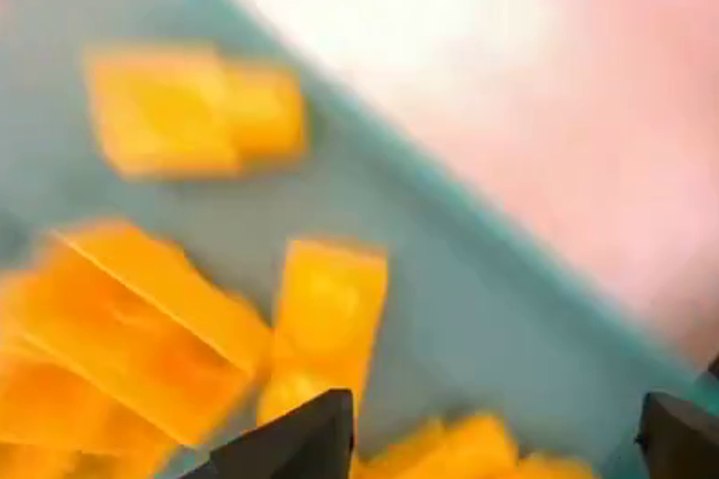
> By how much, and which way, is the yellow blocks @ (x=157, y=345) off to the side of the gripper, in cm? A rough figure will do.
10 cm left
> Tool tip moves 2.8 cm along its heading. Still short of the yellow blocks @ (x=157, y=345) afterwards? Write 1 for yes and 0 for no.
1
